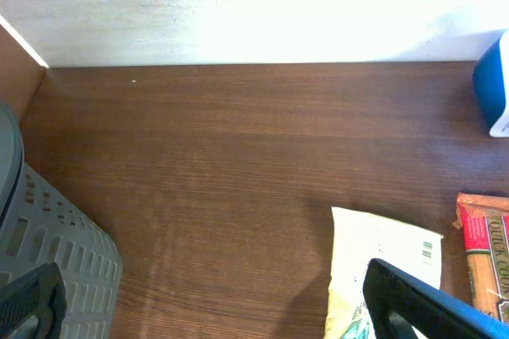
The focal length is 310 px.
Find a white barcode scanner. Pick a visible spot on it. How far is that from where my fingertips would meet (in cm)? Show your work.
Where the fingertips would meet: pixel (213, 278), depth: about 9.5 cm
White barcode scanner: pixel (494, 74), depth: about 42.1 cm
Forward = object depth - fingertip depth = 42.1 - 9.5 = 32.6 cm
Right of the fingertips: about 38.7 cm
Down from the fingertips: about -16.7 cm
Total distance = sqrt(forward^2 + right^2 + down^2) = sqrt(32.6^2 + 38.7^2 + (-16.7)^2) = 53.3 cm
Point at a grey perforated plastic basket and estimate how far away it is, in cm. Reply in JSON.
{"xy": [46, 232], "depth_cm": 24.7}
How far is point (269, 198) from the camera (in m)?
0.446
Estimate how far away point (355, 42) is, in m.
0.491
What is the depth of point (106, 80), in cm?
61.3
